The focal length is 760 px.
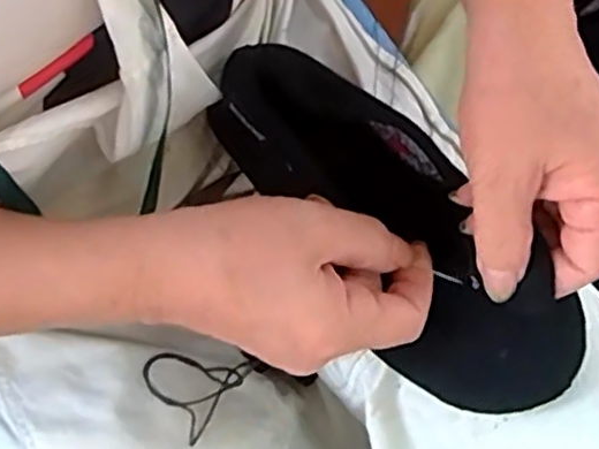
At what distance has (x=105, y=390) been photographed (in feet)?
1.271

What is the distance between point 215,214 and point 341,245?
5.3cm

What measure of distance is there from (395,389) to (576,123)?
172 mm

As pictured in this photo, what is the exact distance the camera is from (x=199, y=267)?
298mm

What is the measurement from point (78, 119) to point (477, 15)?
0.536 feet

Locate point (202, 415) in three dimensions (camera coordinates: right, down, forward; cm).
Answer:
(-4.9, 9.6, 38.3)

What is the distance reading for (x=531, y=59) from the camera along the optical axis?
29.2 centimetres

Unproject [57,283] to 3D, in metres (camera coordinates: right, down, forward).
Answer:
(-0.094, 0.023, 0.299)

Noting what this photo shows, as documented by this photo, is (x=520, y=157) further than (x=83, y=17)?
Yes

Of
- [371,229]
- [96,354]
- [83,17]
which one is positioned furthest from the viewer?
[96,354]

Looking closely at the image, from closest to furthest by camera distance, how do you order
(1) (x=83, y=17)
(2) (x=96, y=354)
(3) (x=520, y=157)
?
(1) (x=83, y=17), (3) (x=520, y=157), (2) (x=96, y=354)

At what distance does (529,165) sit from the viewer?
0.291m

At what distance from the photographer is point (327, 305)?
0.982ft

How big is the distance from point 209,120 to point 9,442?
193 millimetres

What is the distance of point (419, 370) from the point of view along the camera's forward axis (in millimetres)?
352

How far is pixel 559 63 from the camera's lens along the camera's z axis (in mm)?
293

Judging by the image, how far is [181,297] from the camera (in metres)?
0.302

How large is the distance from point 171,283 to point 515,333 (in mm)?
154

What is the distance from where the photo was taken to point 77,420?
0.383 meters

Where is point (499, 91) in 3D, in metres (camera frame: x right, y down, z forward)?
(0.079, -0.053, 0.295)

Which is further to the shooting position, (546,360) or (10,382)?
(10,382)

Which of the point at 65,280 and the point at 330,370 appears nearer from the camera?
the point at 65,280

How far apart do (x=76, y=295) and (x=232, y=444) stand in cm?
13.3
